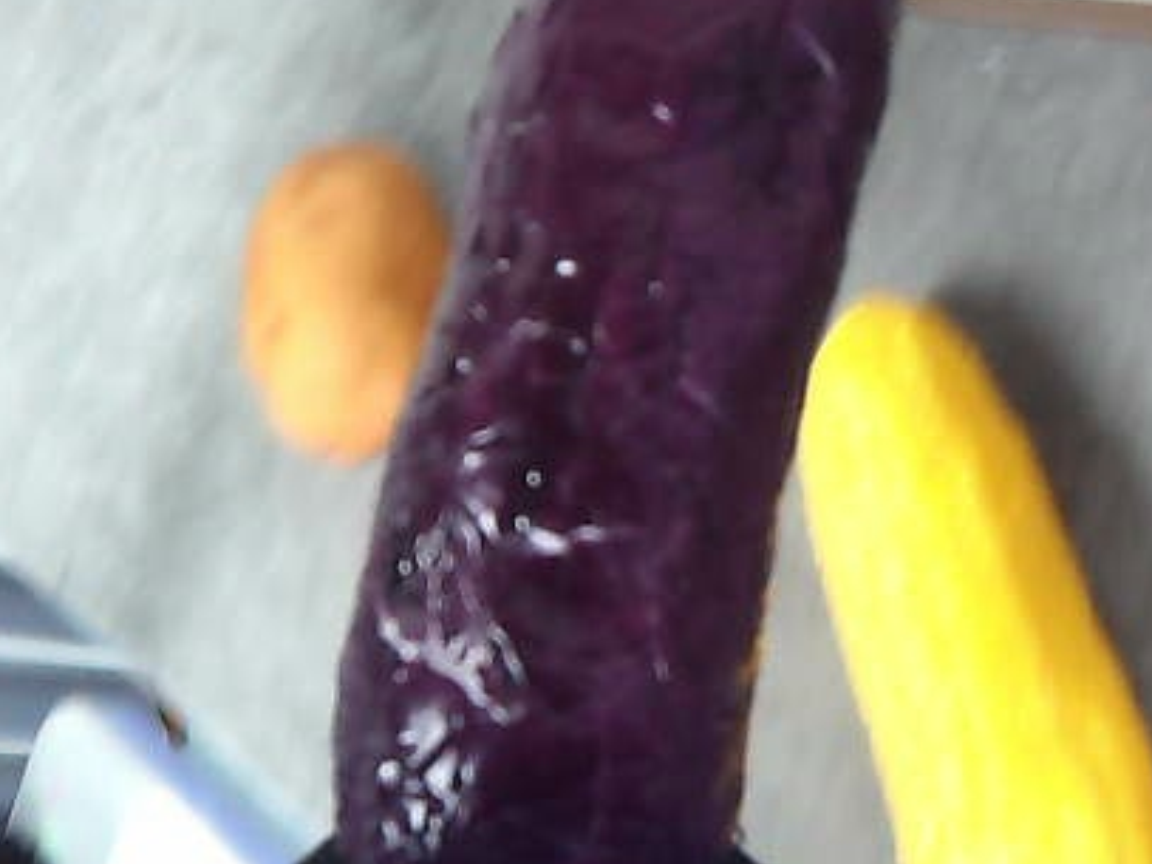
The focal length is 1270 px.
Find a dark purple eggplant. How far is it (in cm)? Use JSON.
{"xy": [556, 624], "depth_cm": 9.7}
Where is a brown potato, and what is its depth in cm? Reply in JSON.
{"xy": [349, 228], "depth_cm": 34.1}
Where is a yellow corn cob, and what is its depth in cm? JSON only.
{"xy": [1014, 760], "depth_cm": 21.4}
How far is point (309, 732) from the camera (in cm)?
40.6
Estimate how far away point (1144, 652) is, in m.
0.237
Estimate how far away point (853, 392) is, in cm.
24.4
